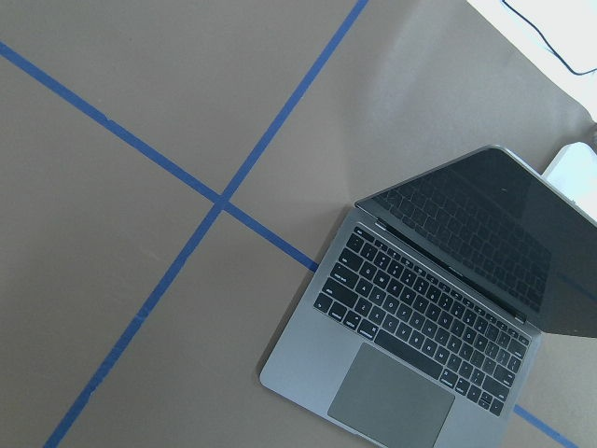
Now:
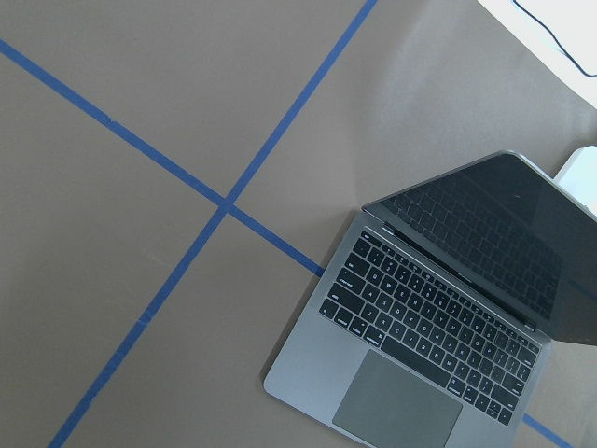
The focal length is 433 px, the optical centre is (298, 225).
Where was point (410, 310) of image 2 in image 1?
[403, 304]
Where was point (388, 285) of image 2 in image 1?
[381, 279]
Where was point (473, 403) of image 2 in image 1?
[465, 394]
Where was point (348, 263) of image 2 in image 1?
[342, 258]
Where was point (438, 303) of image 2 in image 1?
[430, 297]
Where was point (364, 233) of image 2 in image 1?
[357, 229]
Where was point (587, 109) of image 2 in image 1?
[574, 107]
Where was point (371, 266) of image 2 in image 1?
[364, 261]
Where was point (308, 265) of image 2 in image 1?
[302, 260]
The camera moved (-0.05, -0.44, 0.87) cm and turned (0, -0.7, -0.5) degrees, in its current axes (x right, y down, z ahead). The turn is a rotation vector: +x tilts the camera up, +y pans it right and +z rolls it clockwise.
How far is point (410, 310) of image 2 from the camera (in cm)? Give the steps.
Same point in image 1: (403, 304)
Lens distortion: small
With the camera's turn undone = (403, 304) rotated by (0, 0.7, 0.5) degrees = (408, 305)
Shift in y = 305 − 310 = -5 px, too small to triangulate
Depth ≈ 48.0 cm
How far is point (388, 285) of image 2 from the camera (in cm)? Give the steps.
Same point in image 1: (381, 279)
Lens distortion: small
With the camera's turn undone = (381, 279) rotated by (0, 0.7, 0.5) degrees = (386, 280)
Shift in y = 280 − 285 = -5 px, too small to triangulate
Depth ≈ 47.5 cm
